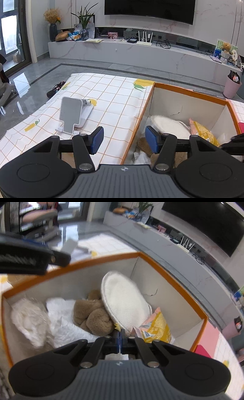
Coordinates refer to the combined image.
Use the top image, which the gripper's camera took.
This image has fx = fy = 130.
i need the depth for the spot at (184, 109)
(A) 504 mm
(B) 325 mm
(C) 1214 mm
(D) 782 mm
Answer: (B) 325 mm
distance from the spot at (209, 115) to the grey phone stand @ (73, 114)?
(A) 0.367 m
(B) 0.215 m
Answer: (A) 0.367 m
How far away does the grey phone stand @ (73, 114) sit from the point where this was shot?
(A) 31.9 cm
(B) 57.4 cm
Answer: (A) 31.9 cm
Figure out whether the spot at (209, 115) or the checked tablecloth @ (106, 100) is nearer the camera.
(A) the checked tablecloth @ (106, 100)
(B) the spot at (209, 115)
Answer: (B) the spot at (209, 115)
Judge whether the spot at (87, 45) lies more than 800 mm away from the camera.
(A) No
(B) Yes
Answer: (B) Yes
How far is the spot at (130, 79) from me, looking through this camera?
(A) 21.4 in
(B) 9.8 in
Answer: (A) 21.4 in
